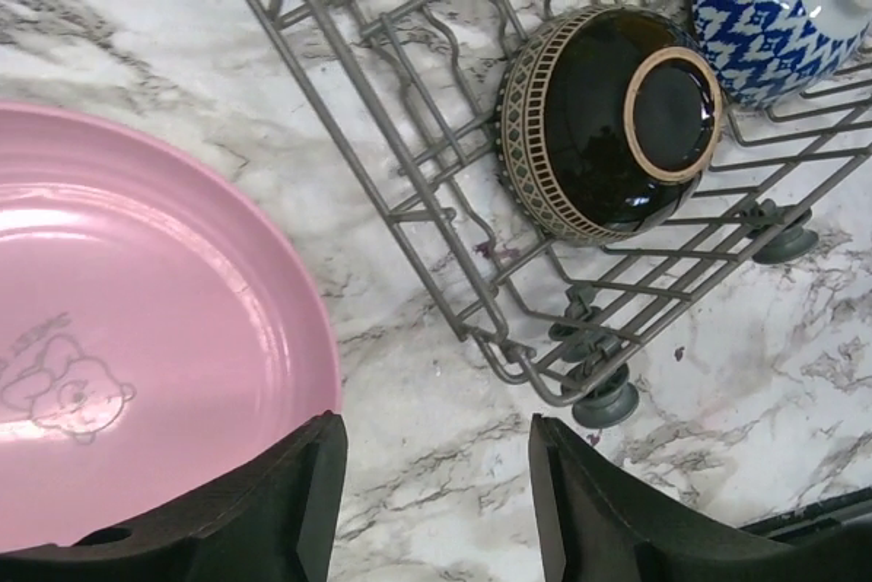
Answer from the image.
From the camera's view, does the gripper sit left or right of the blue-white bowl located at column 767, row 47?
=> left
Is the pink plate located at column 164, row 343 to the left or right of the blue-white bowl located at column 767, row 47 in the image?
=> left
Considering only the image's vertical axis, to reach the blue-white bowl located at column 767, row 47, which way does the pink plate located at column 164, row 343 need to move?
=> up
